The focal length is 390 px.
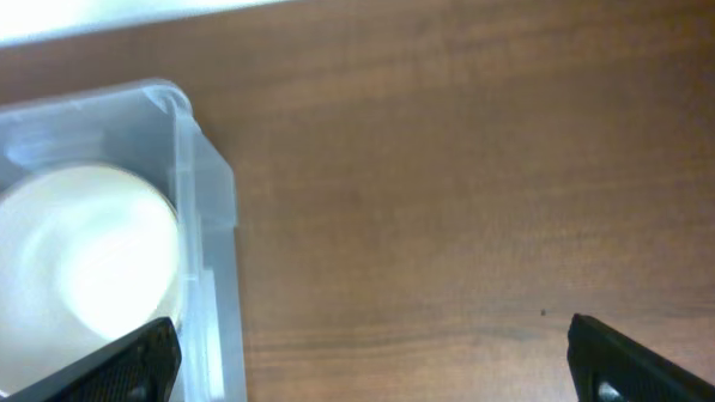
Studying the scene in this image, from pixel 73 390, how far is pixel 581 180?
1.411 feet

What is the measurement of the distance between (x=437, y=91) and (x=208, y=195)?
0.861ft

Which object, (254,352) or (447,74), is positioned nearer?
(254,352)

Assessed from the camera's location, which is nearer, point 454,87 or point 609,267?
point 609,267

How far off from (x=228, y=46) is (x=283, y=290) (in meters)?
0.30

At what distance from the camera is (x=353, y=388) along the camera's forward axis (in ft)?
1.19

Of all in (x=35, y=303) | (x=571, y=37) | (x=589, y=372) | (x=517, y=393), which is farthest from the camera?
(x=571, y=37)

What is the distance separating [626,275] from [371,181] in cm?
26.4

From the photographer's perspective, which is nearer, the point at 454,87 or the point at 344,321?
the point at 344,321

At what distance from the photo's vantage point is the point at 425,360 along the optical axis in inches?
14.32

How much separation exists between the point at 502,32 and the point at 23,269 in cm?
55.6

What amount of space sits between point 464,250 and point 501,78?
0.645 ft

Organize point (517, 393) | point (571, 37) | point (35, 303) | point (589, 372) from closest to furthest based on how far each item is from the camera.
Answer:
1. point (589, 372)
2. point (517, 393)
3. point (35, 303)
4. point (571, 37)

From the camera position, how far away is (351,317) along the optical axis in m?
0.38

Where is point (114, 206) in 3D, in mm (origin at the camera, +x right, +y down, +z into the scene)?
(-239, 5, 384)

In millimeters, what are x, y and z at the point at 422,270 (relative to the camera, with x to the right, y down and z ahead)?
(64, 69, 383)

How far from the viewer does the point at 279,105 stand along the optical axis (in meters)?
0.44

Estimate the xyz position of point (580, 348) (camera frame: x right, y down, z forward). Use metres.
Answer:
(0.052, 0.034, 0.089)

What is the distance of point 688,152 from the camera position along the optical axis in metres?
0.39

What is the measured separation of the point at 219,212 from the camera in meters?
0.37

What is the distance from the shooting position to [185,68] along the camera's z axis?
0.46m

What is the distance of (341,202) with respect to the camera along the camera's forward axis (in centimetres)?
40.6

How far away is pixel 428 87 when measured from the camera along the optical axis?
42.9cm
